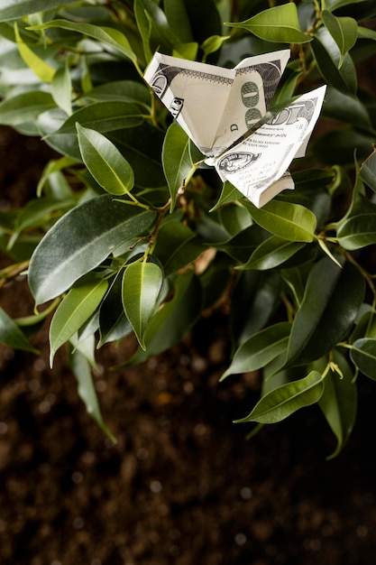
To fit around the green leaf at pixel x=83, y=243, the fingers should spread 2.8 cm.
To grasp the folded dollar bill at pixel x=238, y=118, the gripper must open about 8.0 cm.
